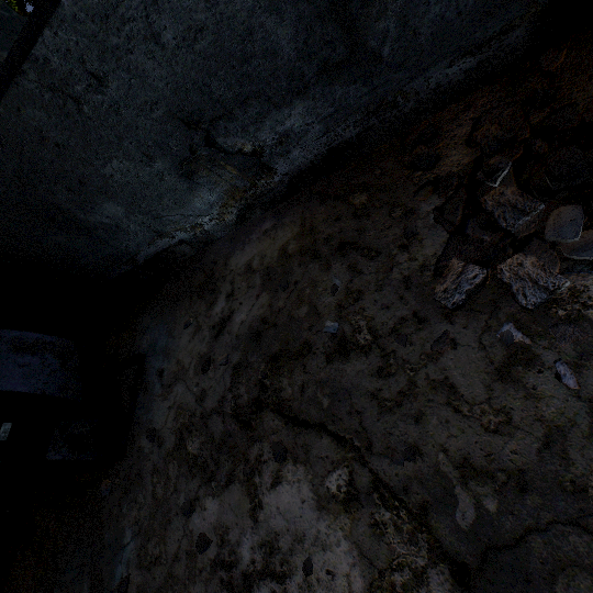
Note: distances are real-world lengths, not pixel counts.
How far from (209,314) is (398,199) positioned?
106 inches

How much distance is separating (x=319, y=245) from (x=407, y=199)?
102 centimetres

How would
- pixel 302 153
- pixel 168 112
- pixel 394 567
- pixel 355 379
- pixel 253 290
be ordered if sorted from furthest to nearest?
1. pixel 253 290
2. pixel 302 153
3. pixel 168 112
4. pixel 355 379
5. pixel 394 567

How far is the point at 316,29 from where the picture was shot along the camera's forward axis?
2698mm

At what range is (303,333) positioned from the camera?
3399 millimetres

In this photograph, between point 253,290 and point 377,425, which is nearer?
point 377,425

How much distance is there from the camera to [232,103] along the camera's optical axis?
3.26 m

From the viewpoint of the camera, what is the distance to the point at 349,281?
128 inches

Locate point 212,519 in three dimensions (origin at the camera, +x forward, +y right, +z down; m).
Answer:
(3.29, -0.75, 2.01)

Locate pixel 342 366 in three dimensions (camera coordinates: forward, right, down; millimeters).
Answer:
(2986, 390, 586)

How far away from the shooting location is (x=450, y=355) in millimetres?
2439

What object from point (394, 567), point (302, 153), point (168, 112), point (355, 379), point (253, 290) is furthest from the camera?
point (253, 290)

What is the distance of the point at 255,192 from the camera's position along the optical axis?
14.0 feet

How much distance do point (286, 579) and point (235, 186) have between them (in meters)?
3.76

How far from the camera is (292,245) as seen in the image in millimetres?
3994

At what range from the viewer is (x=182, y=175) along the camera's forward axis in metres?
4.04

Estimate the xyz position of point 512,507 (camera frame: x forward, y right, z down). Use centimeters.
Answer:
(194, 120, 117)

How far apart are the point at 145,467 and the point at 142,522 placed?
21.2 inches

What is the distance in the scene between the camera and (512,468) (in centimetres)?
200

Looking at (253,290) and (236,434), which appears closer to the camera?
(236,434)

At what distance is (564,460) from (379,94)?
3126mm

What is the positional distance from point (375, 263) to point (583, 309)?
61.2 inches

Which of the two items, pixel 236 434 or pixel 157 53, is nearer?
pixel 157 53
